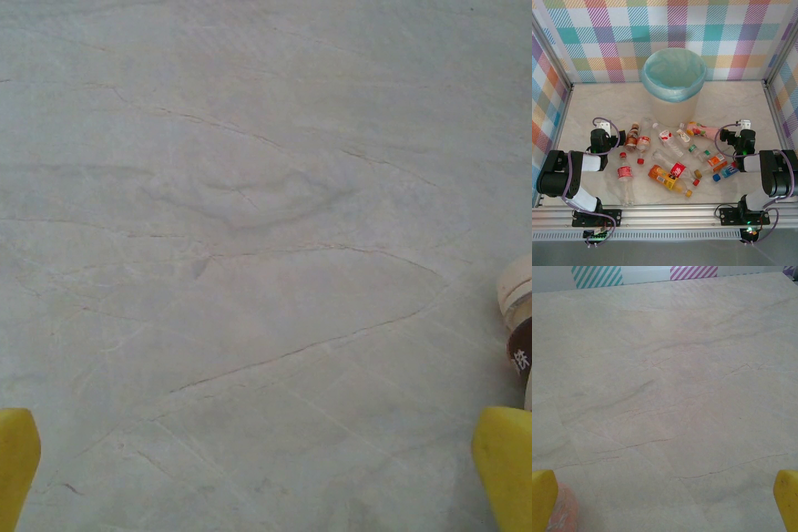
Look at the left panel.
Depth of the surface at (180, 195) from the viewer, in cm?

20.1 cm

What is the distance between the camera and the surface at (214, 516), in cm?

12.6 cm

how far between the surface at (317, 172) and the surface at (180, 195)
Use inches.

2.7 in

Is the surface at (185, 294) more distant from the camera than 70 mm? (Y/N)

Y

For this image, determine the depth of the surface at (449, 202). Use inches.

8.3 in

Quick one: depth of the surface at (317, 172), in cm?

21.7 cm

